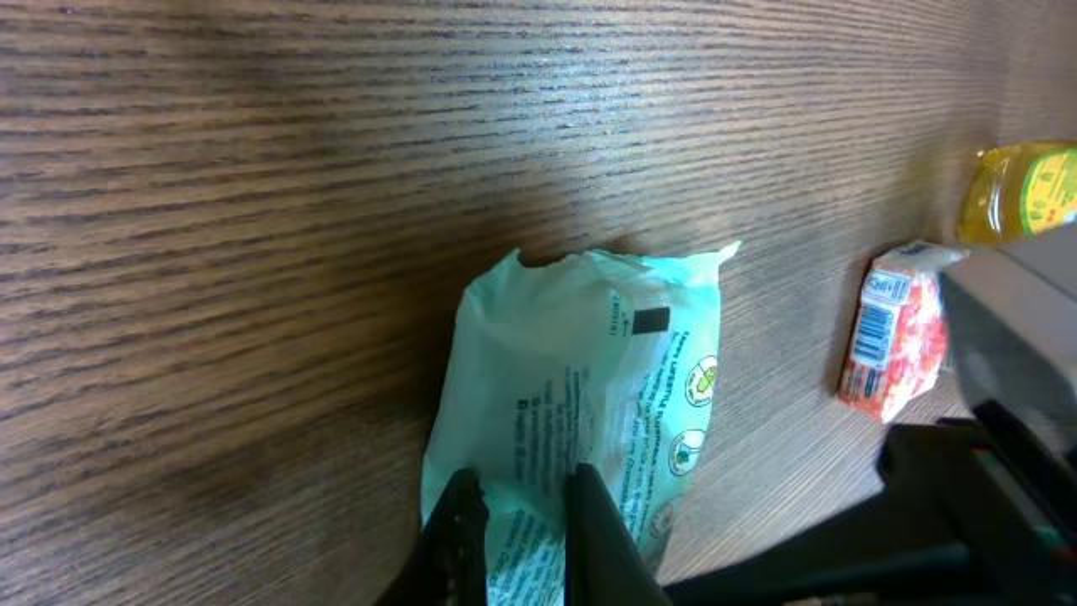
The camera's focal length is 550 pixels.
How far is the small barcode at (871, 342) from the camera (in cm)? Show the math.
True span ~ 2.8 cm
Opposite edges: (867, 365), (880, 306)
Span in the image = sqrt((880 - 867)**2 + (365 - 306)**2) = 60 px
Distance from the camera = focal length * true span / span in the image = 550 * 2.8 / 60 = 25.7 cm
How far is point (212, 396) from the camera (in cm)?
8.3
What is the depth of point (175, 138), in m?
0.071
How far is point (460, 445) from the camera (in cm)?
10.2
